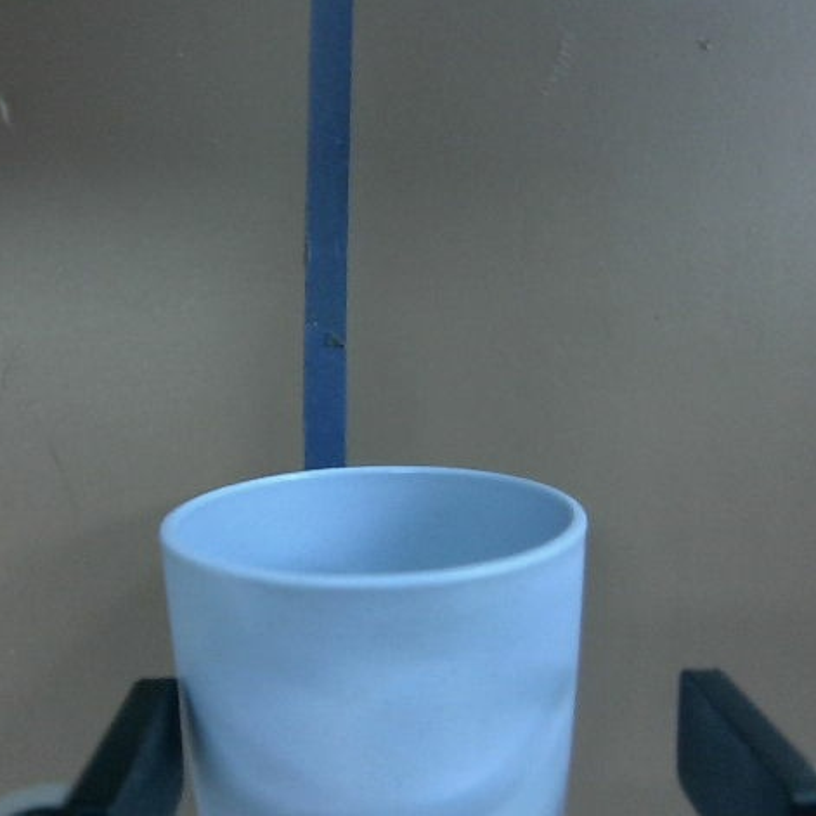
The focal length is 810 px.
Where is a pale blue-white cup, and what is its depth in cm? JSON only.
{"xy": [378, 617], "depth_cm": 12.9}
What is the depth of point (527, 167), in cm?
19.6
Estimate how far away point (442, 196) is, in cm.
19.5
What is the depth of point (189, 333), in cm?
19.1
